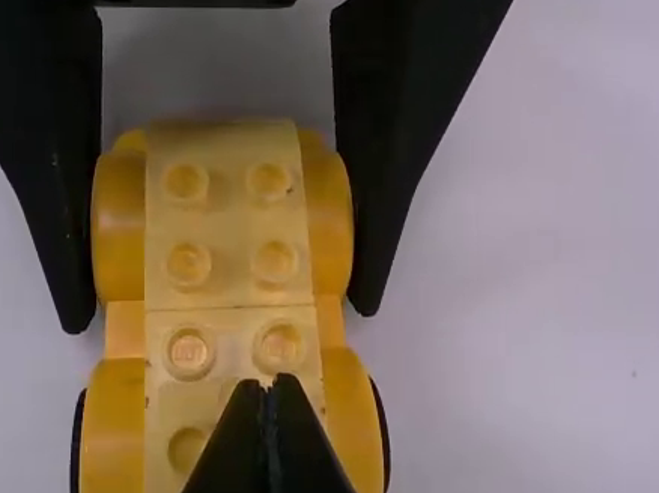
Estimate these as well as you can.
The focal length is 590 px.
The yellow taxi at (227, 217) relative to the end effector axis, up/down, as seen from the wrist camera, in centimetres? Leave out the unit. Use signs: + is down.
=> -2.0
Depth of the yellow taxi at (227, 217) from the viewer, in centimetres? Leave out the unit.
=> 11.2
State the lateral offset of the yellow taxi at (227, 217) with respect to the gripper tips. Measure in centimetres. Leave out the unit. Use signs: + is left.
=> 0.8
